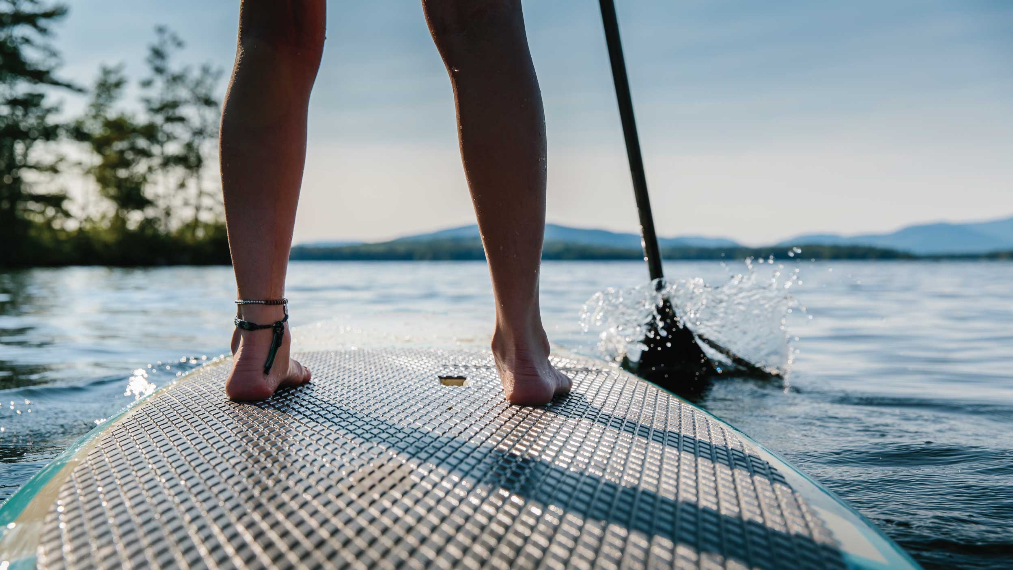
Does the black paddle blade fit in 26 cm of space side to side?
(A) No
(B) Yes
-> B
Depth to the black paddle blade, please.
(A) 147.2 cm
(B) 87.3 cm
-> A
